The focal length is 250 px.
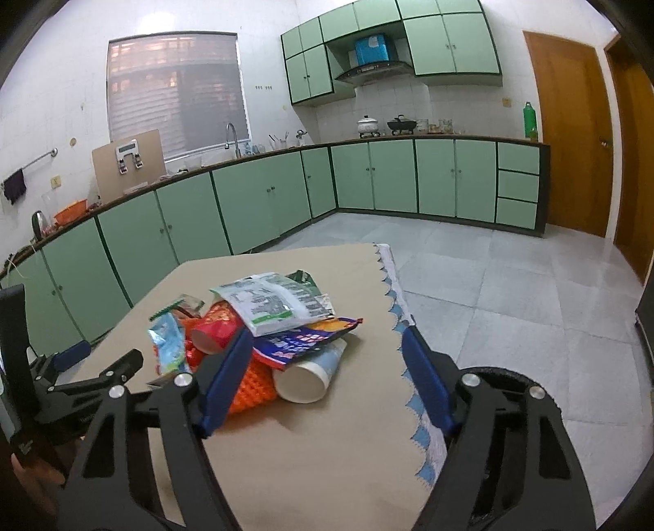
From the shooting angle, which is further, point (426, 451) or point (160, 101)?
point (160, 101)

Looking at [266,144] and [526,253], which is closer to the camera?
[526,253]

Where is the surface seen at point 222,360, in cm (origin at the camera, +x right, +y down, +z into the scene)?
(-4.2, 3.6, 8.7)

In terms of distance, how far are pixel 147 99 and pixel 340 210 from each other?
7.529 ft

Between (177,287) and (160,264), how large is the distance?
1168 millimetres

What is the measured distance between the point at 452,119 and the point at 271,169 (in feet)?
5.928

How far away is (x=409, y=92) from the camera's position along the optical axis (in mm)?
2037

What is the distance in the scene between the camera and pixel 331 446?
17.3cm

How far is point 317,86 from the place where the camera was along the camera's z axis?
2.198 metres

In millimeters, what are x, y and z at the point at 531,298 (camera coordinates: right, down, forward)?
(1025, 153, 958)

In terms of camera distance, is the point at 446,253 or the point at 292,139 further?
the point at 292,139

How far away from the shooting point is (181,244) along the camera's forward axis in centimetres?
147.9

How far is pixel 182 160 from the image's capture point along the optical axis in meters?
1.761

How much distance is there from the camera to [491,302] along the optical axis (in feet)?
3.348

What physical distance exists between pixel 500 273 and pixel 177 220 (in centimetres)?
203.8

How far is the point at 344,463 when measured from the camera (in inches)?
6.17

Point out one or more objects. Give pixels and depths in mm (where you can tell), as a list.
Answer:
- black bin (511,378)
- paper cup (311,374): 203 mm

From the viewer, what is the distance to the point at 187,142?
174.9 centimetres
